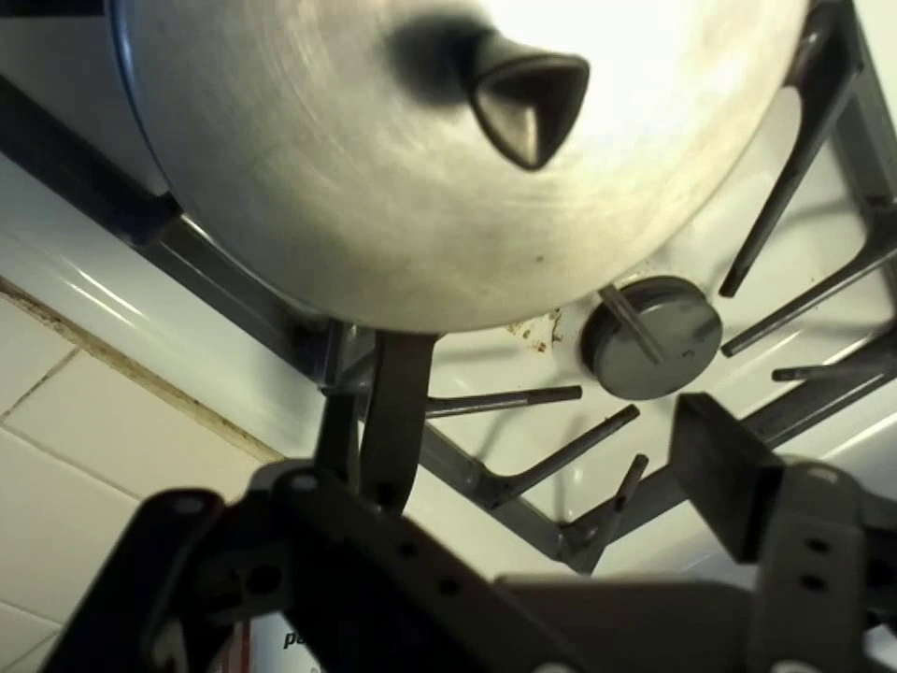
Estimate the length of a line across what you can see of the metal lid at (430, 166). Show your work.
Real span ≈ 13.7 cm
Edge pixels: (161, 166), (731, 166)
Apparent span = 731 - 161 = 570 px
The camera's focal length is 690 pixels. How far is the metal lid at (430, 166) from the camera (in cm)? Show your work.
Depth = focal length · real span / apparent span = 690 · 13.7 / 570 = 16.6 cm
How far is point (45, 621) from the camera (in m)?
0.387
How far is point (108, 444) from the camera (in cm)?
31.6
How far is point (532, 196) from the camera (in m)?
0.167
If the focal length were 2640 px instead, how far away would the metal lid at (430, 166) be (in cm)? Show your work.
Depth = focal length · real span / apparent span = 2640 · 13.7 / 570 = 63.5 cm
